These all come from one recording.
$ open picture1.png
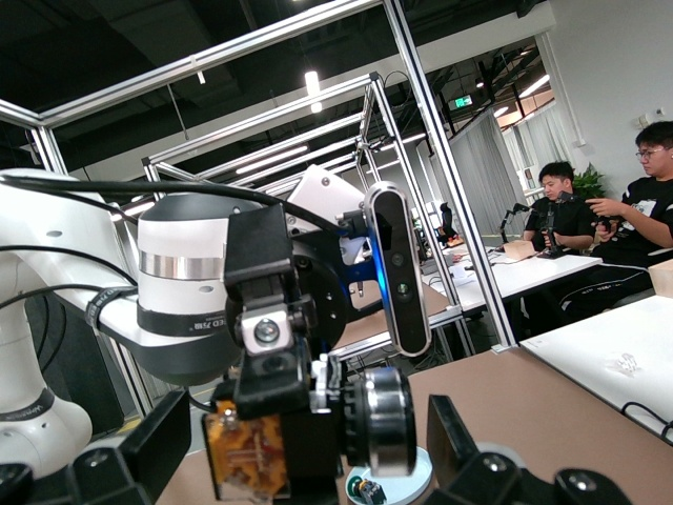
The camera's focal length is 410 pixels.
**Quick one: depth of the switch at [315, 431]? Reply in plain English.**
Around 14.6cm.

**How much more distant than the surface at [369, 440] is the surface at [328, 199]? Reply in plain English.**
My estimate is 12.1cm.

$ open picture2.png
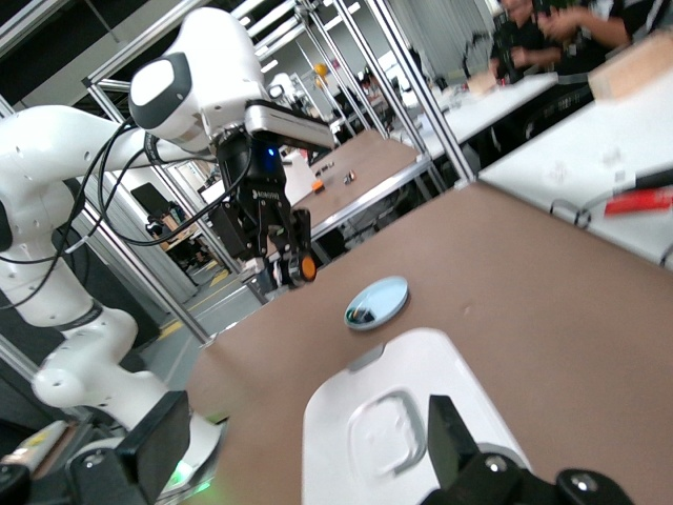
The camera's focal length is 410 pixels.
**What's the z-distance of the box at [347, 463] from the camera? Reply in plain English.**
Approximately 47.4cm.

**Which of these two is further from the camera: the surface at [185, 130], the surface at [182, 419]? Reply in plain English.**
I think the surface at [185, 130].

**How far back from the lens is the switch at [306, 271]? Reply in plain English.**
That's 45.9cm.

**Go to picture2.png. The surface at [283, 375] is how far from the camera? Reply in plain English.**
104.8cm or so.

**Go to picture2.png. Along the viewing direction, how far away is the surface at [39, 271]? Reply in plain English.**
The depth is 70.0cm.

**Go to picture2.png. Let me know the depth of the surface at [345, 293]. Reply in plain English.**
Estimated at 125.7cm.

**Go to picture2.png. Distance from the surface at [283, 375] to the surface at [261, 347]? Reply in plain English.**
approx 24.4cm

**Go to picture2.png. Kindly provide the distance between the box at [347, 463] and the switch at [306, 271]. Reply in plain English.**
Roughly 23.0cm.

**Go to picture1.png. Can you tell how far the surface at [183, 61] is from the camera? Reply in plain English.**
The camera is 126.4cm from the surface at [183, 61].

